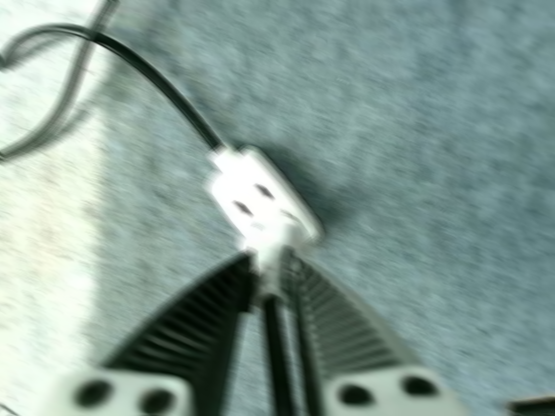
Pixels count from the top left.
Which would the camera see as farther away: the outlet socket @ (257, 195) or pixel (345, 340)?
the outlet socket @ (257, 195)
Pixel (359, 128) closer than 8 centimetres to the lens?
nope
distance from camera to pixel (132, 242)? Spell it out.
twenty-one centimetres
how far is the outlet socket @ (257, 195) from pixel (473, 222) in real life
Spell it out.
ten centimetres
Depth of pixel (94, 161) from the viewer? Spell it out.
nineteen centimetres
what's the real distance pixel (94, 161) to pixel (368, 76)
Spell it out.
fourteen centimetres
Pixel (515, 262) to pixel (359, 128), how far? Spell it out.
ten centimetres
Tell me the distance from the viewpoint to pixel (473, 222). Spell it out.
eighteen centimetres
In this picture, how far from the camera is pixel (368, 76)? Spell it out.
sixteen centimetres
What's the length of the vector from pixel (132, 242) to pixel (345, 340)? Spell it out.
fifteen centimetres
